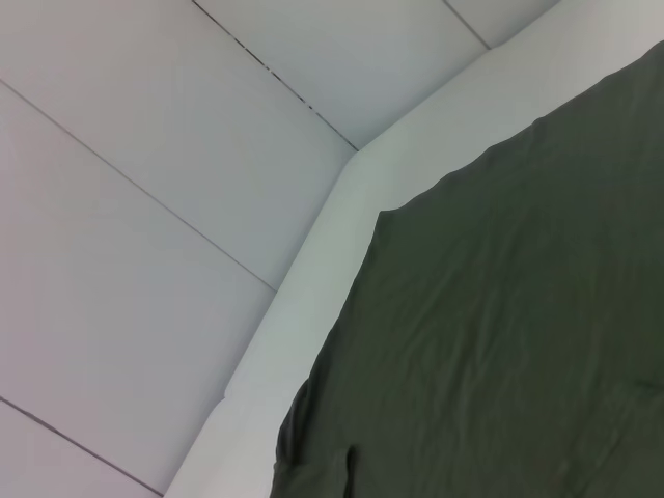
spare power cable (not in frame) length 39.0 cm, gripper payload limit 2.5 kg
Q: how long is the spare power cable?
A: The spare power cable is 39.0 cm long.
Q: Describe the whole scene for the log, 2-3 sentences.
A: A large piece of dark green fabric fills the right and lower part of the view, with some soft wrinkles and folds along its edge. Behind it is a plain white surface, and pale panels divided by thin dark seams run diagonally across the upper left.
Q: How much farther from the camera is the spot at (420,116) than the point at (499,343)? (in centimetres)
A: 60.0 centimetres.
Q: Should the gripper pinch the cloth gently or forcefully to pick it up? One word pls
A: Gently
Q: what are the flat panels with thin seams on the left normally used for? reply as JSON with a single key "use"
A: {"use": "covering a surface such as a wall, floor or ceiling"}
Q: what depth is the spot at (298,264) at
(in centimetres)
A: 113.4 centimetres.
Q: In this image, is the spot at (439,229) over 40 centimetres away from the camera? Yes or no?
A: Yes.
